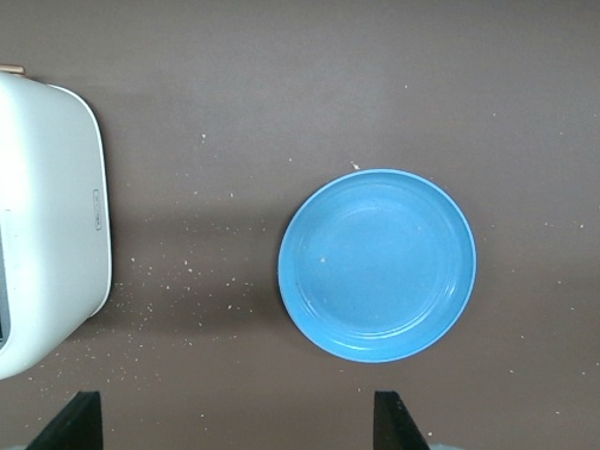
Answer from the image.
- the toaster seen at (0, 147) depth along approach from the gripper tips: 139 mm
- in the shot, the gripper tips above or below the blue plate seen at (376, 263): below
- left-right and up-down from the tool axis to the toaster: left: 162 mm, then up: 101 mm
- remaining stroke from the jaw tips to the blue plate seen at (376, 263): 313 mm
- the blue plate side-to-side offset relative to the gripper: right: 122 mm
